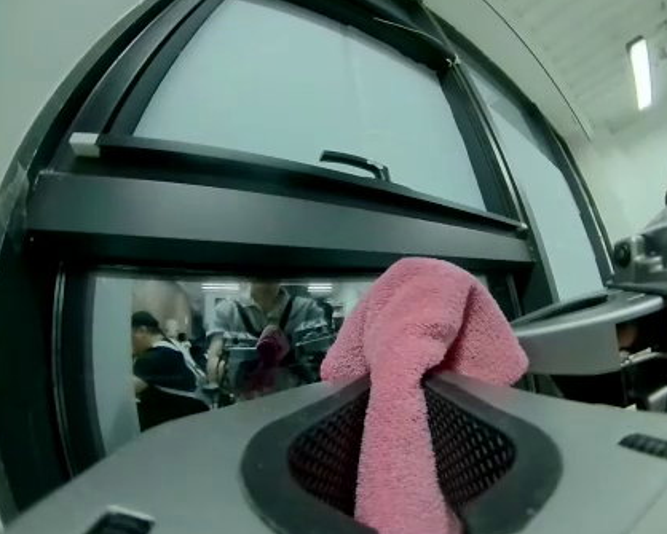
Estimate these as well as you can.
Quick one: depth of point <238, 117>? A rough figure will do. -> 36 centimeters
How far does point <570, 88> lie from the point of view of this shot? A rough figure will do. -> 119 centimeters
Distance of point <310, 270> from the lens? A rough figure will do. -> 33 centimeters
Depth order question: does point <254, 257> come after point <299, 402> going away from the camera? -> yes
